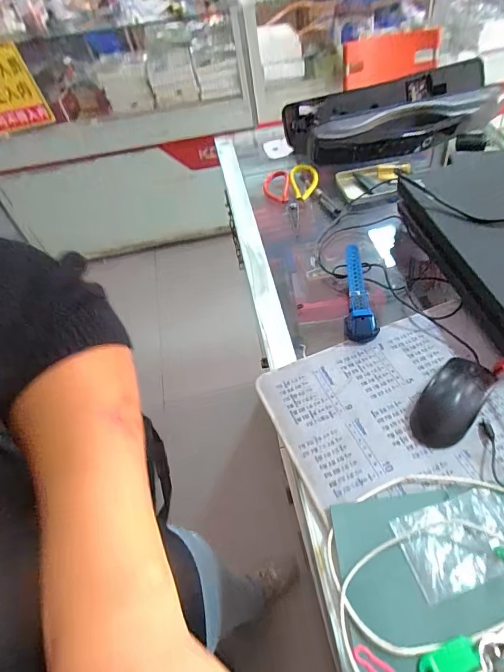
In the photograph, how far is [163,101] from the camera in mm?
1779

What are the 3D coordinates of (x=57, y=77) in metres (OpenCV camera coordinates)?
(-0.732, -0.974, 1.823)

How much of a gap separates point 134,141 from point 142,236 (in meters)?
0.480

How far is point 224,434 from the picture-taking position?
168.9 cm

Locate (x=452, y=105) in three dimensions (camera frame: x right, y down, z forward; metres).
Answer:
(0.364, -0.407, 0.748)

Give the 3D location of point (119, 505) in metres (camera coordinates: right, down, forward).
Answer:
(-0.061, 0.081, 0.191)

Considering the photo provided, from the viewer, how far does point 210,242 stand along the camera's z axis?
2.236 meters

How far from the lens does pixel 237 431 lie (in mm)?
1686

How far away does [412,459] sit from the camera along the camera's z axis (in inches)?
14.58

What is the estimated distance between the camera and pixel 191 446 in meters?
1.676

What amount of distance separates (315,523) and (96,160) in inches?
76.02

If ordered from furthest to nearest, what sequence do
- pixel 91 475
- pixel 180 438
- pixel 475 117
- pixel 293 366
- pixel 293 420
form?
pixel 180 438
pixel 475 117
pixel 293 366
pixel 293 420
pixel 91 475

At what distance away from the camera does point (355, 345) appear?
18.97 inches

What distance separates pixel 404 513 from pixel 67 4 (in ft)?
6.825

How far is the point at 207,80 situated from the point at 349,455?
67.23 inches

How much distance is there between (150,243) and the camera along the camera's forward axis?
2.253 m

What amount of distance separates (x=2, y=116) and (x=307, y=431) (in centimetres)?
191.0

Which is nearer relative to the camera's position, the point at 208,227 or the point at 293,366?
the point at 293,366

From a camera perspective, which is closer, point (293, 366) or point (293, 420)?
point (293, 420)

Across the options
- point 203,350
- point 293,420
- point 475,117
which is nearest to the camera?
point 293,420

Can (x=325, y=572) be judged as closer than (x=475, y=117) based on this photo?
Yes

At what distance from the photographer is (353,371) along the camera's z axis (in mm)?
455

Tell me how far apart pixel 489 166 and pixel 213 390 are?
1.372 meters
